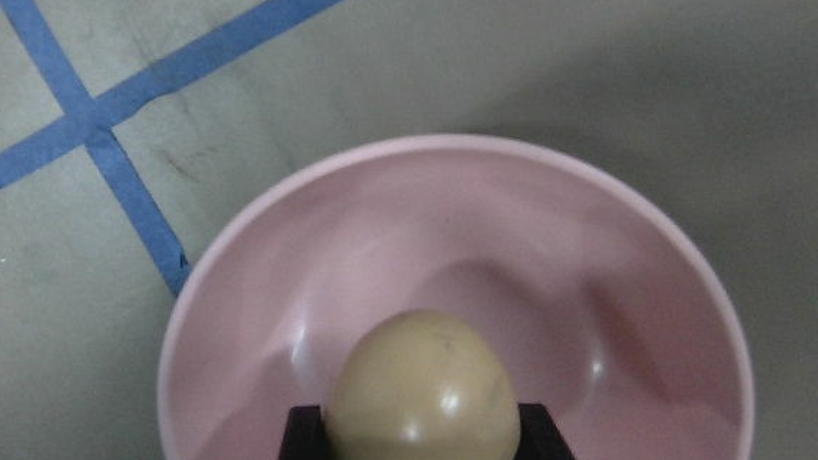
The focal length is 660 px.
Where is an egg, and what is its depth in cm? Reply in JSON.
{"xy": [421, 411], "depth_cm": 13.3}
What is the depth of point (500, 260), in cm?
19.0
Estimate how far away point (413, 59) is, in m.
0.191
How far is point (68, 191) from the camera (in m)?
0.209
